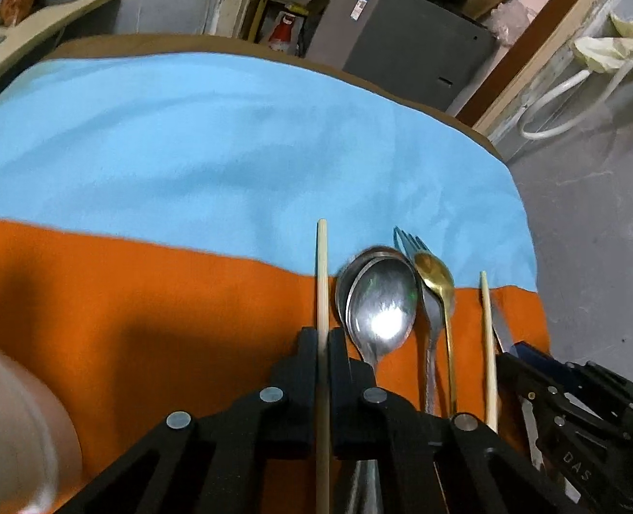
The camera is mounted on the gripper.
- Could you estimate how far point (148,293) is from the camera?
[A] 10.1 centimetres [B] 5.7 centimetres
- [A]
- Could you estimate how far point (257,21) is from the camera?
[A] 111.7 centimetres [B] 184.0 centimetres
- [A]
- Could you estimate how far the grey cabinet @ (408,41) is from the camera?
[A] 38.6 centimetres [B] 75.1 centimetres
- [B]
